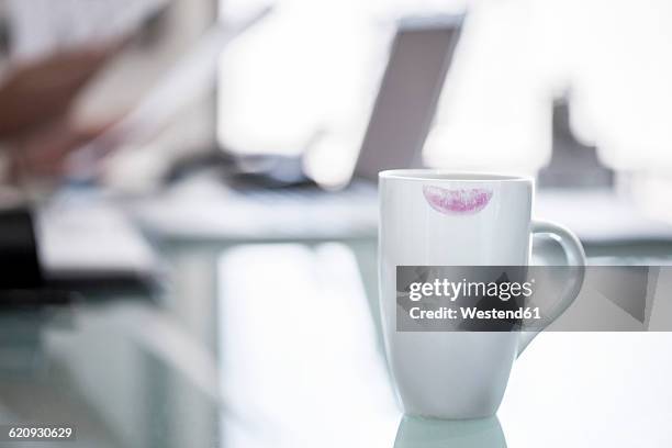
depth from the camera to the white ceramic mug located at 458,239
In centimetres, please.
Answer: Approximately 67.6 cm.
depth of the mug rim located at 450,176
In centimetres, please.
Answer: Roughly 70.7 cm from the viewpoint.
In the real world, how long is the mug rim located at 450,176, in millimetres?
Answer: close to 82 mm
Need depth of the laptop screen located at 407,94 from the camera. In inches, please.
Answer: 58.3 in, roughly.
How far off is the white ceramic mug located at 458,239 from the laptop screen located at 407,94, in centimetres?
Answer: Around 82.0 cm.
